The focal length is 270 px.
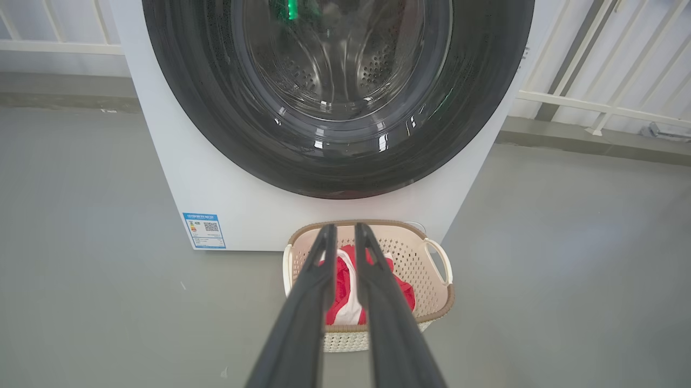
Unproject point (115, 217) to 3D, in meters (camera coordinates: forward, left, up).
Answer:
(0.649, 0.577, -0.075)

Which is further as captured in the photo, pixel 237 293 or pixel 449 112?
pixel 237 293

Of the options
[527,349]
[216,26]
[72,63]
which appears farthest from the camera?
[72,63]

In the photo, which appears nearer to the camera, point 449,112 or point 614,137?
point 449,112

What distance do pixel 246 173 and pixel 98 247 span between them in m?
0.423

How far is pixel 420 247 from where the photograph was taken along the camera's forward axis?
546 mm

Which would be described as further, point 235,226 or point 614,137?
point 614,137

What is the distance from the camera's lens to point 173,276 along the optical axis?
0.549 m

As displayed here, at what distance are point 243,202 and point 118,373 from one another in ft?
1.103

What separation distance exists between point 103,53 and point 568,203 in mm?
1860

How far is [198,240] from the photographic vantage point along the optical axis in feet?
1.874

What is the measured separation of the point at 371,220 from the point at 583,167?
1248 mm

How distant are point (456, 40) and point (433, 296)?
0.426m

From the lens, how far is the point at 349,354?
18.27 inches

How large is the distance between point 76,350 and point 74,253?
0.788ft

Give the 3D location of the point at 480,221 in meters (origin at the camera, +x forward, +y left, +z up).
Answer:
(0.806, -0.415, -0.103)

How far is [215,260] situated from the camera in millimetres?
593

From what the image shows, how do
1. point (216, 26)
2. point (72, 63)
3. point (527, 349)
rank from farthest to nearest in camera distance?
point (72, 63) → point (527, 349) → point (216, 26)

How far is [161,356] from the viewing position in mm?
431

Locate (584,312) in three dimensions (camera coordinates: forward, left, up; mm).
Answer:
(580, -550, -286)

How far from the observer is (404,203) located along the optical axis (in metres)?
0.548

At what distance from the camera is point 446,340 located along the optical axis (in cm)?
50.3

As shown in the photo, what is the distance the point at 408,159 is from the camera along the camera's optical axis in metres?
0.436
